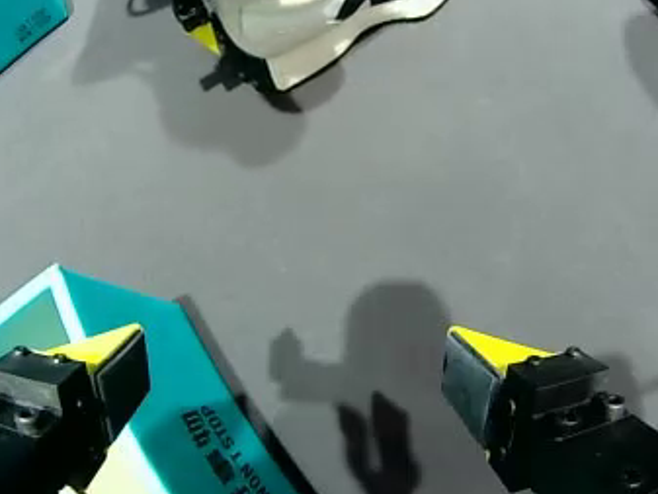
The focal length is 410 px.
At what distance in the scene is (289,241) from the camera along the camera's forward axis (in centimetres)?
30.0

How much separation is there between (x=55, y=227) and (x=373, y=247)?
11.03 inches

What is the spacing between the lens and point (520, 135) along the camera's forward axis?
30.5 centimetres

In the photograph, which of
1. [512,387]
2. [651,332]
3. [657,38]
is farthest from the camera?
[657,38]

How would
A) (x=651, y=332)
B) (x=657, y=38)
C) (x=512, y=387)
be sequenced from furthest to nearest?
(x=657, y=38) → (x=651, y=332) → (x=512, y=387)

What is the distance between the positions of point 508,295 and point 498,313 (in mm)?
15

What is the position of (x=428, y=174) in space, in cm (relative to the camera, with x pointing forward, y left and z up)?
(30.3, -7.6, 5.3)

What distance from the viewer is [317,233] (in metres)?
0.300

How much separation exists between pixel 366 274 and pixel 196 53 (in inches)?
10.21

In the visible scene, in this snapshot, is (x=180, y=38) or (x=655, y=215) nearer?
(x=655, y=215)

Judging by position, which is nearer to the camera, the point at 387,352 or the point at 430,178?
the point at 387,352

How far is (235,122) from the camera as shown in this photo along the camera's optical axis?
12.87 inches

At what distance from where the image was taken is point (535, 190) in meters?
0.294

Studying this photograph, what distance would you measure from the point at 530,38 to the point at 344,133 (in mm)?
212

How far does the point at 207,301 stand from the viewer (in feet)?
0.963

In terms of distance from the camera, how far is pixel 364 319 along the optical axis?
0.930 ft

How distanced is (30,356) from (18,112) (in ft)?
1.433

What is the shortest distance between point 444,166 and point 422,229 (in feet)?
0.174

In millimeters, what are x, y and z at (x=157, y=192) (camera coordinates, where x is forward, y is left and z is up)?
(317, 141, 42)

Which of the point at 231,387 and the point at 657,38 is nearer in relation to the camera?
the point at 231,387

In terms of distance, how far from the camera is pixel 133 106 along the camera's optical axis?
1.116ft

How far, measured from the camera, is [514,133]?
305 millimetres

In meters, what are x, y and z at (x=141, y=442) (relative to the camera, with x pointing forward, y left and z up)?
(0.141, 0.073, -0.081)
